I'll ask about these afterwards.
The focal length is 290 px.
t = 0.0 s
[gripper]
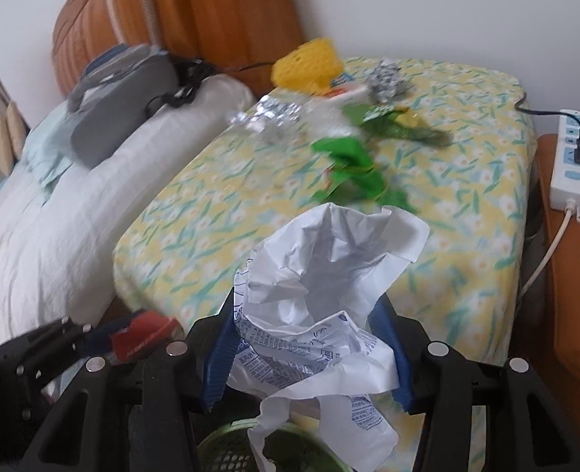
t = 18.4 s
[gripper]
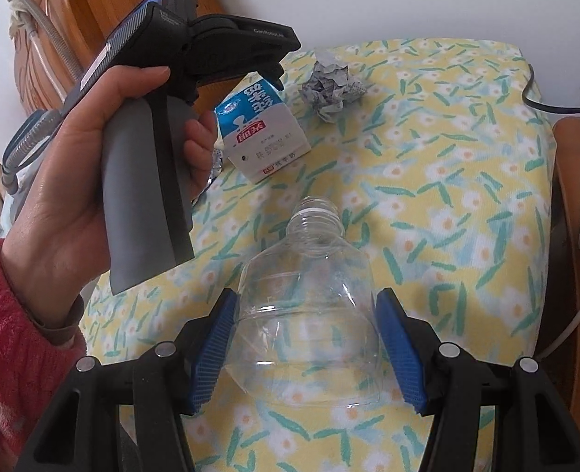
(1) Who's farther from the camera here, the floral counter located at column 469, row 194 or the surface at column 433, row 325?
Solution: the floral counter located at column 469, row 194
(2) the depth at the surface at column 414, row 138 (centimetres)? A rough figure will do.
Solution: 20 centimeters
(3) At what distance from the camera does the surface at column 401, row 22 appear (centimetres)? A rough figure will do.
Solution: 28 centimeters
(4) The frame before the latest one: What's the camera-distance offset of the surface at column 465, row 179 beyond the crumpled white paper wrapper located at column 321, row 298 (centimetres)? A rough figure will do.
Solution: 13 centimeters
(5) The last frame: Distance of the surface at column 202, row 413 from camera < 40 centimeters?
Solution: yes
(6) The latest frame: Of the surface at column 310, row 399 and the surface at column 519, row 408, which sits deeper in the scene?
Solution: the surface at column 310, row 399
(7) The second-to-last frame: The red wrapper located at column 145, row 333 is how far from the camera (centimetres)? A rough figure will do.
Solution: 16 centimeters
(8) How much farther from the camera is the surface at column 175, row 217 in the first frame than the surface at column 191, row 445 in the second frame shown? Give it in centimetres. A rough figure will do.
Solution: 16 centimeters
